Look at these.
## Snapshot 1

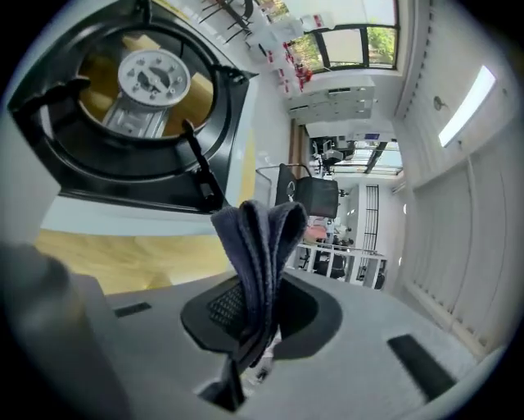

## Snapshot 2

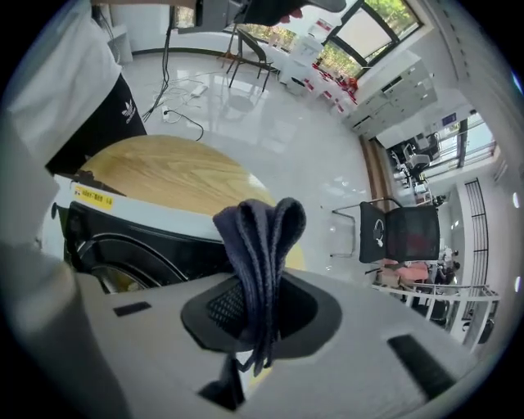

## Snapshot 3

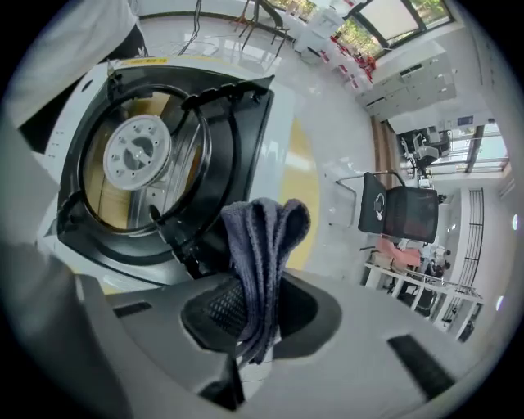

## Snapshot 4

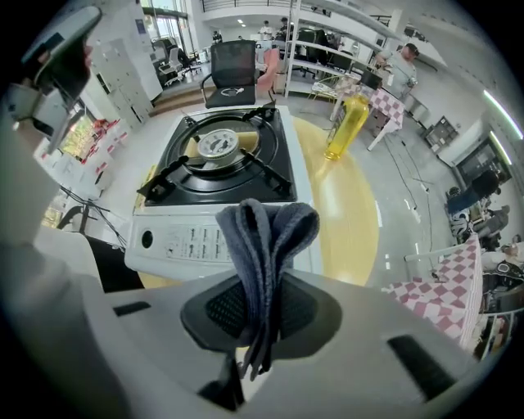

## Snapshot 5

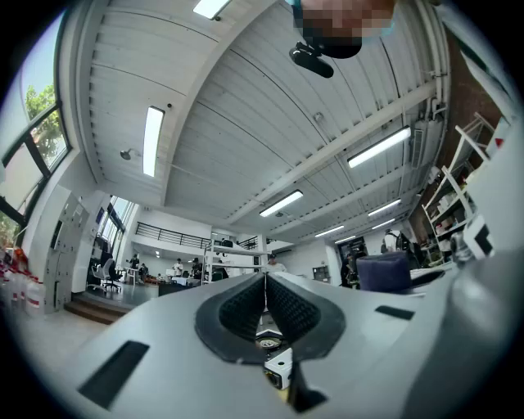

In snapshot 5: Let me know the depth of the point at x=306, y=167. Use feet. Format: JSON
{"estimate_ft": 7}

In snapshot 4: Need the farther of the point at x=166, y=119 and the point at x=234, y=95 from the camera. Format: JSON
{"estimate": "point at x=166, y=119"}

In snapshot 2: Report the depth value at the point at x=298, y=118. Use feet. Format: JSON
{"estimate_ft": 5}

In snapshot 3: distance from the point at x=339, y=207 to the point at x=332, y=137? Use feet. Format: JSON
{"estimate_ft": 3}

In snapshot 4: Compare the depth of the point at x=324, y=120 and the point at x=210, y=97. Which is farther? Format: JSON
{"estimate": "point at x=324, y=120"}

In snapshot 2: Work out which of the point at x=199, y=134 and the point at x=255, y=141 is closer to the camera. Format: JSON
{"estimate": "point at x=199, y=134"}

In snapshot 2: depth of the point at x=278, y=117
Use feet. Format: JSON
{"estimate_ft": 4}

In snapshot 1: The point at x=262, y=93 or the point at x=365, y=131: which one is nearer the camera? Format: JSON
{"estimate": "point at x=262, y=93"}

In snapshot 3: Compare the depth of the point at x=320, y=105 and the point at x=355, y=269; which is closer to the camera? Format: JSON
{"estimate": "point at x=320, y=105"}

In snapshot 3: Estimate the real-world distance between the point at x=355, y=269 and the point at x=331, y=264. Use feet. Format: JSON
{"estimate_ft": 2}

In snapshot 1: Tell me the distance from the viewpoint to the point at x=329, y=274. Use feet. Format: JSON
{"estimate_ft": 6}

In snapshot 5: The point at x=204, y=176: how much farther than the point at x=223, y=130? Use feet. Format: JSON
{"estimate_ft": 2}

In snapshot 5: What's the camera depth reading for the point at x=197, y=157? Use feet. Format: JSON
{"estimate_ft": 6}

